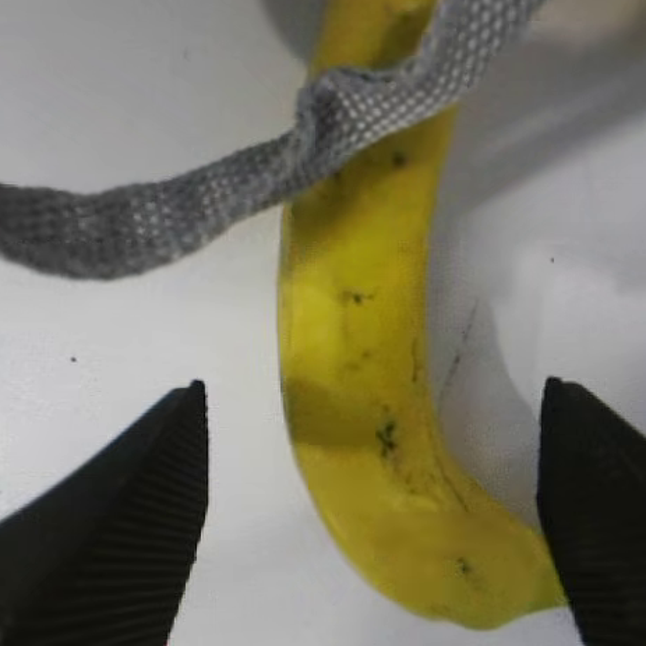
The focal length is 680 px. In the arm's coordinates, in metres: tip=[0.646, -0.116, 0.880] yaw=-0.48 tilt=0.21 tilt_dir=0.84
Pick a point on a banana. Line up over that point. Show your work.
Banana: pixel (405, 512)
Going straight down, the gripper lands at: (364, 385)
Offset right in the image ~ 0.009 m
Offset up in the image ~ -0.029 m
Image right, in the arm's axes = (cos(yaw), sin(yaw)) = (cos(-0.48), sin(-0.48)) = (0.887, -0.462)
Image up, in the arm's axes = (-sin(yaw), cos(yaw)) = (0.462, 0.887)
Move = offset right * image right + offset up * image up = 0.009 * (0.887, -0.462) + (-0.029) * (0.462, 0.887) = (-0.005, -0.030) m
Goal = tip + move = (0.646, -0.116) + (-0.005, -0.030) = (0.641, -0.146) m
Distance to move = sqrt((-0.005)**2 + (-0.030)**2) = 0.030 m
Lined up before moving (within 0.02 m)? 0.030 >= 0.02, so no
